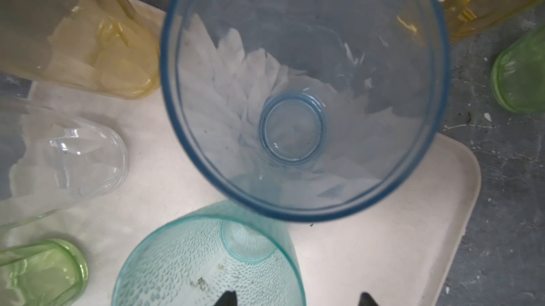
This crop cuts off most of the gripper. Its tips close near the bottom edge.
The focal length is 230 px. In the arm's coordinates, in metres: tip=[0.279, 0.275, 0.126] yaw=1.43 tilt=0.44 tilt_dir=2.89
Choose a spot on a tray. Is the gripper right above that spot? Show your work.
Tray: at (383, 252)
Spot straight below the gripper: (300, 302)
Gap right in the image ≈ 0.086 m
Gap up in the image ≈ -0.020 m, ignoring height (the point only appears above the landing spot because of the viewpoint)
Image right, in the arm's axes = (cos(yaw), sin(yaw)) = (cos(1.43), sin(1.43)) = (0.140, 0.990)
Image up, in the arm's axes = (-sin(yaw), cos(yaw)) = (-0.990, 0.140)
Move = gap right × image right + gap up × image up = 0.086 × (0.140, 0.990) + (-0.020) × (-0.990, 0.140) = (0.032, 0.082) m
New position = tip + move = (0.279, 0.275) + (0.032, 0.082) = (0.311, 0.357) m
Length of the move = √(0.032² + 0.082²) = 0.088 m
Lined up (within 0.02 m)? 0.088 ≥ 0.02, so no
